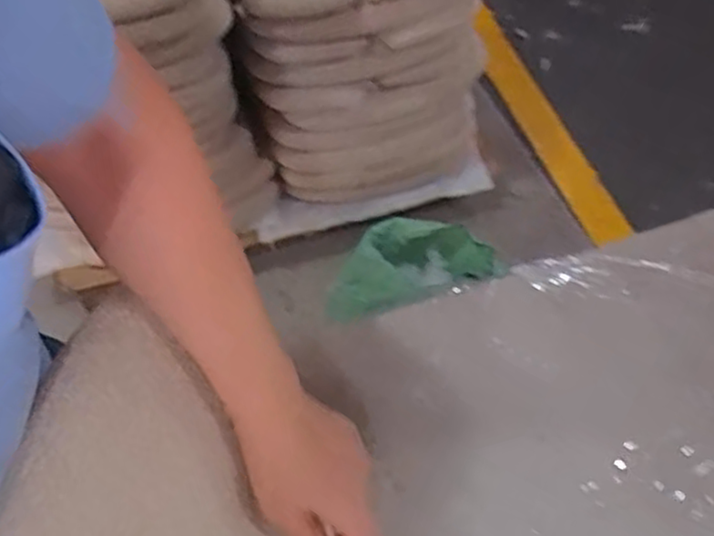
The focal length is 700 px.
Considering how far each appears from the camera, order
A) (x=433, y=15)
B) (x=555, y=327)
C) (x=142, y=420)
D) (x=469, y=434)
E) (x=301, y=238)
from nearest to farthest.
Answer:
(x=142, y=420), (x=469, y=434), (x=555, y=327), (x=433, y=15), (x=301, y=238)

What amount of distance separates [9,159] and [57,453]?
21.1 cm

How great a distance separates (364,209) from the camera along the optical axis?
1.571m

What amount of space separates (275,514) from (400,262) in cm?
47.7

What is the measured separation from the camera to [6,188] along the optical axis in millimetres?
266

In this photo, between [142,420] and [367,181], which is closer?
[142,420]

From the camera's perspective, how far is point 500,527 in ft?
1.890

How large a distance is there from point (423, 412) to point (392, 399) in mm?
30

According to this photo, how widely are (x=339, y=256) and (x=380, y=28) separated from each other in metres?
0.551

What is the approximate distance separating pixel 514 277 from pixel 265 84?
763 millimetres

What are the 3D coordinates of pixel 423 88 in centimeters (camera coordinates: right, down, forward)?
(13.3, -36.1, 140.8)

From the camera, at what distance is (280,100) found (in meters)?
1.325

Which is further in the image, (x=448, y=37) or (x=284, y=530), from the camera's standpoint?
(x=448, y=37)

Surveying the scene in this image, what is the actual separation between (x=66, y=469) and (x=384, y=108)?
111.4 centimetres

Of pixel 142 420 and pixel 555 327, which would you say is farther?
pixel 555 327

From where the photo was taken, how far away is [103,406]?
17.11 inches

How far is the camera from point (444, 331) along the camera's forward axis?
2.184 ft

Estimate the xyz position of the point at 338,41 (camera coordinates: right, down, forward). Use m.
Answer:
(-0.033, -0.399, 1.228)

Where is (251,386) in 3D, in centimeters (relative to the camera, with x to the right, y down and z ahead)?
(-7.5, 8.5, 49.5)

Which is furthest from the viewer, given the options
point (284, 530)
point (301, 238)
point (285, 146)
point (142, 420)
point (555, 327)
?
point (301, 238)

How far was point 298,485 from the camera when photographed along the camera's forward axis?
1.663ft

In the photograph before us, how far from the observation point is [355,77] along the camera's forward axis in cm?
132.0

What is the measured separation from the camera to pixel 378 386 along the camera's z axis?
64.1 cm
